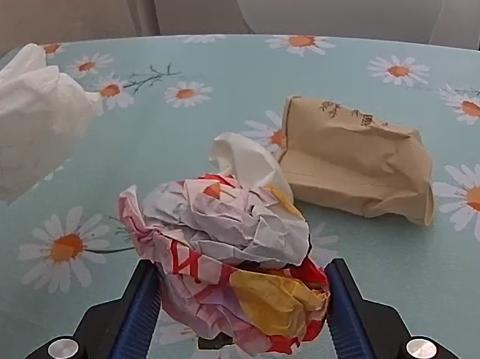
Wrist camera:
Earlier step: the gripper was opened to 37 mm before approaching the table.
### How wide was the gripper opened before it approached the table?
The gripper was opened to 37 mm.

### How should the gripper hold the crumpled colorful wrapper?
Gently, with a light squeeze from both sides.

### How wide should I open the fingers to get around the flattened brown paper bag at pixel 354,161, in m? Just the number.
0.051

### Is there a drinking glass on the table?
No, there isn't one.

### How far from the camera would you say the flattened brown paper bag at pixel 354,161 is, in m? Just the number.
0.200

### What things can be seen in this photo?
A crumpled colorful wrapper between gripper fingers, a brown paper bag, and crumpled white paper or tissue are on a daisy-patterned tablecloth.

